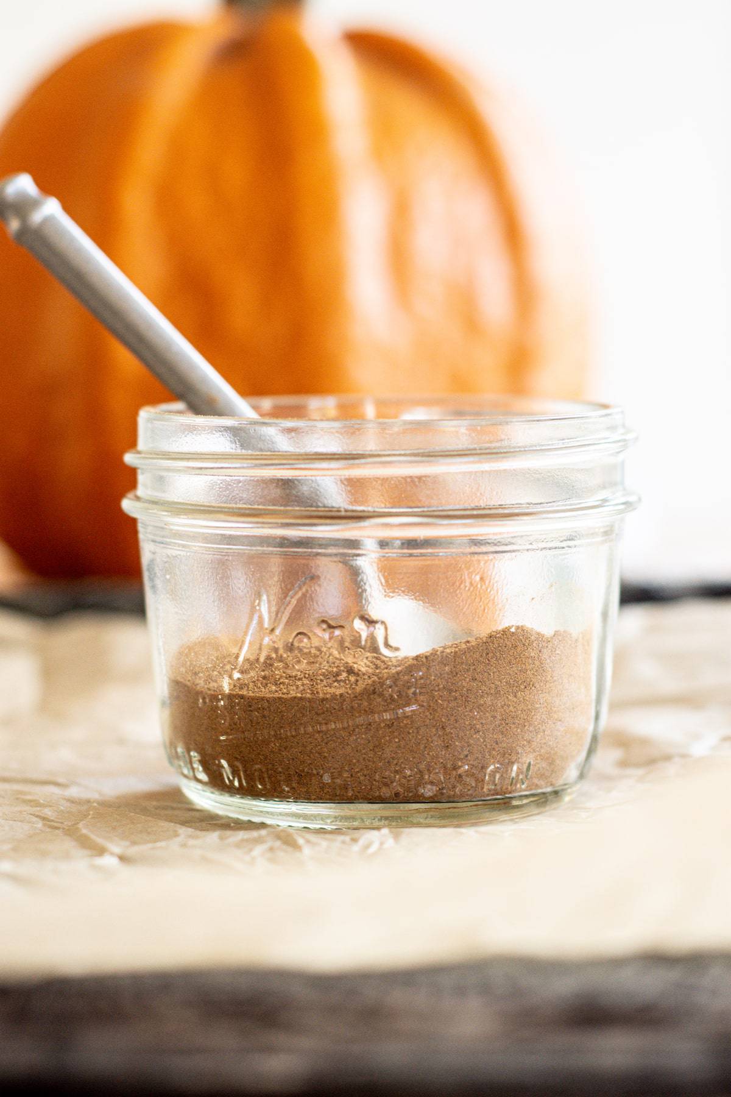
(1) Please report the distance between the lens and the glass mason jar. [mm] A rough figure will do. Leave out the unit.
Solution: 290
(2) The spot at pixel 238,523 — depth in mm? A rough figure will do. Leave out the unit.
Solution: 294
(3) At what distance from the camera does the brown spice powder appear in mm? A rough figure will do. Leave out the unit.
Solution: 285
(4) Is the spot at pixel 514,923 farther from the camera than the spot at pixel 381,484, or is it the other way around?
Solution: spot at pixel 381,484
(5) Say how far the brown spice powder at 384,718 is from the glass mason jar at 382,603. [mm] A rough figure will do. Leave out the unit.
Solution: 17
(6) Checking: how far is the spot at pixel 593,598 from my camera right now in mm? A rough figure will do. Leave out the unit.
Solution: 307
